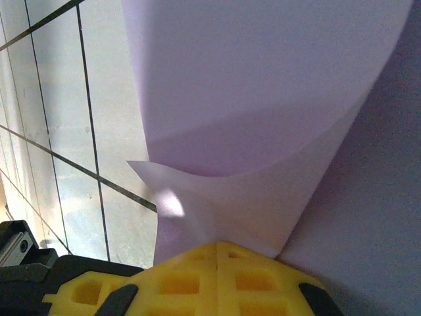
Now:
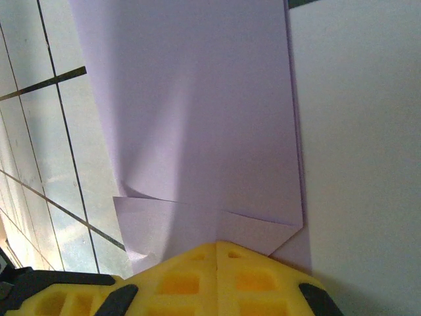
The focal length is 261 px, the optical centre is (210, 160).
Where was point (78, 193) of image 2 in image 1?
[90, 140]
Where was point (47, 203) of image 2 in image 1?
[52, 157]
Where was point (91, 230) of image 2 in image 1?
[101, 184]
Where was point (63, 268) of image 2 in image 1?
[64, 233]
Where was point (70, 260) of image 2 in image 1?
[74, 222]
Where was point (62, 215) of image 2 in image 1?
[69, 170]
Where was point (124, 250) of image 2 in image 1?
[141, 205]
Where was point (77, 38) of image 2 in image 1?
out of view
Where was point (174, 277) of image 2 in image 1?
on the gripper
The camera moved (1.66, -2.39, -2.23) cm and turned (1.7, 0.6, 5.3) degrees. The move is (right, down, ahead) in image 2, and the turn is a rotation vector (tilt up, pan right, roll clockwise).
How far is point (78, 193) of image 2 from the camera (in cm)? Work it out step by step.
Same point in image 1: (90, 140)
Lens distortion: small
With the camera's turn undone = (90, 140) rotated by (-1.7, -0.6, -5.3) degrees = (86, 159)
Shift in y = 159 - 193 = -34 px
Pixels from centre = 159 - 160 = -1 px
Depth = (focal length * move down - pixels from centre * move ahead) / shift = (261 * (-2.39) - (-1) * (-2.23)) / (-34) = (-623.79 - 2.23) / (-34) = -626.02 / (-34) = 18.4 cm
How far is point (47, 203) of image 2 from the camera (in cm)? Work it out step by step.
Same point in image 1: (52, 157)
Lens distortion: small
With the camera's turn undone = (52, 157) rotated by (-1.7, -0.6, -5.3) degrees = (49, 180)
Shift in y = 180 - 203 = -23 px
Pixels from centre = 180 - 160 = 20 px
Depth = (focal length * move down - pixels from centre * move ahead) / shift = (261 * (-2.39) - 20 * (-2.23)) / (-23) = (-623.79 - (-44.6)) / (-23) = -579.19 / (-23) = 25.2 cm
